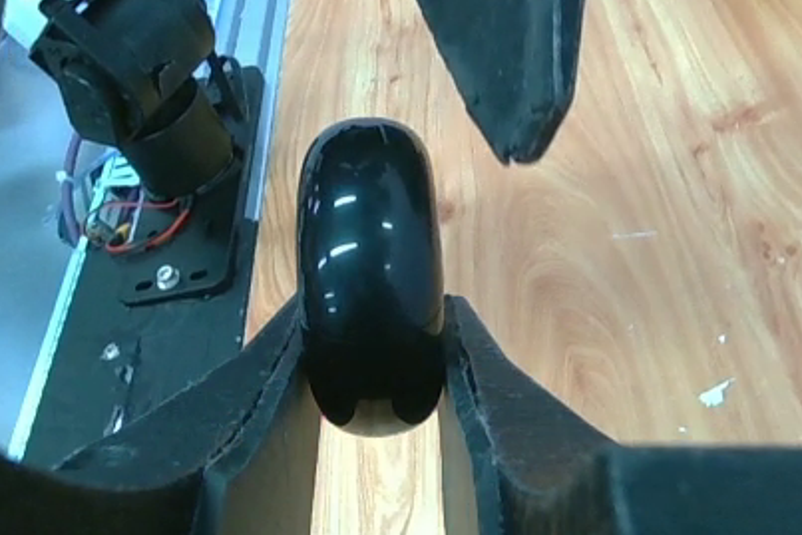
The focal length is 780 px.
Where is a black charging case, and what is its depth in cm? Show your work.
Pixel: (367, 247)
Edge pixels: (362, 118), (376, 410)
Size in pixels = √((376 - 362)² + (410 - 118)²) = 292 px
Physical size ≈ 4.2 cm
Distance from the camera = focal length · physical size / size in pixels = 780 · 4.2 / 292 = 11.2 cm
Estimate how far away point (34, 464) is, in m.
0.393
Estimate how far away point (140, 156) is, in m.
0.449
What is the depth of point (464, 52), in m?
0.125
